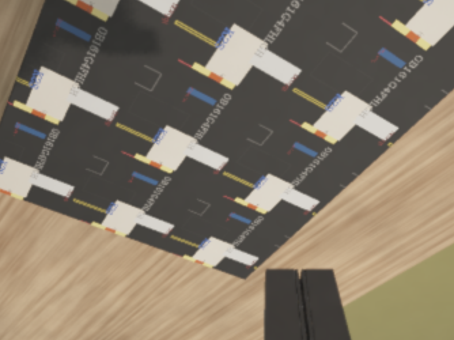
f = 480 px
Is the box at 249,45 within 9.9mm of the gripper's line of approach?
no

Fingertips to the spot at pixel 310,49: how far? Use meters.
0.108m

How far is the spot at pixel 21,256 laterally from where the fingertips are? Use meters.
left by 0.176m

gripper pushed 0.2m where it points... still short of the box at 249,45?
no

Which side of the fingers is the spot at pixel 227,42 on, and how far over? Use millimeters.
left by 20mm

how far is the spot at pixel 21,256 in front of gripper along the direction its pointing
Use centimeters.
14.5cm

